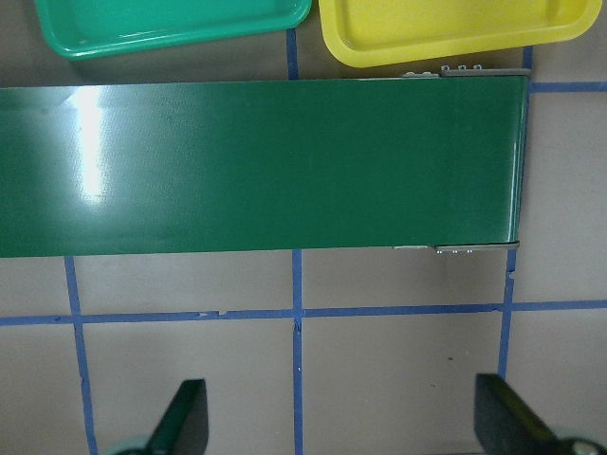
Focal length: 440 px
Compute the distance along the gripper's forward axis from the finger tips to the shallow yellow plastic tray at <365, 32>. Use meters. That'd be 0.299 m.
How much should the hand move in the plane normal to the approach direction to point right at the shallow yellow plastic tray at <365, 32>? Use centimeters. The in-plane displacement from the gripper axis to the shallow yellow plastic tray at <365, 32> amounts to 4.6 cm right and 21.8 cm up.
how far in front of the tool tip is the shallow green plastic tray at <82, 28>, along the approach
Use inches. Something like 11.5 in.
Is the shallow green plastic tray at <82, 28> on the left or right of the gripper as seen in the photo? Left.
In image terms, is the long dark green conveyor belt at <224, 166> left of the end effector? yes
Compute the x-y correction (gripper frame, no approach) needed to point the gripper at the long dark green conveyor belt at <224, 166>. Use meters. The gripper should go 0.085 m left and 0.086 m up.
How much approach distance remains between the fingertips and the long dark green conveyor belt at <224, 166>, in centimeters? About 24.2 cm, forward only.
